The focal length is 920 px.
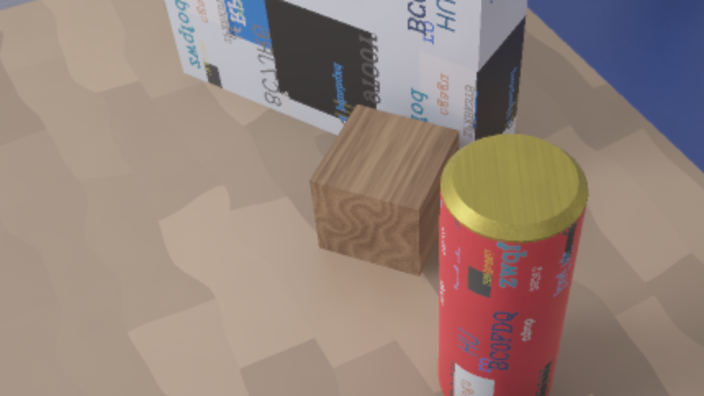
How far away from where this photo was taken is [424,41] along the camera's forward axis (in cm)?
45.1

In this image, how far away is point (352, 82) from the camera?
1.645 ft

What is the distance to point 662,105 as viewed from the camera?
1.68 metres

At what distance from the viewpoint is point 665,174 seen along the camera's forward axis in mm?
504

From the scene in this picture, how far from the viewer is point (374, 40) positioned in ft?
1.54

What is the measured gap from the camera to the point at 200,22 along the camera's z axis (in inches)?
21.35
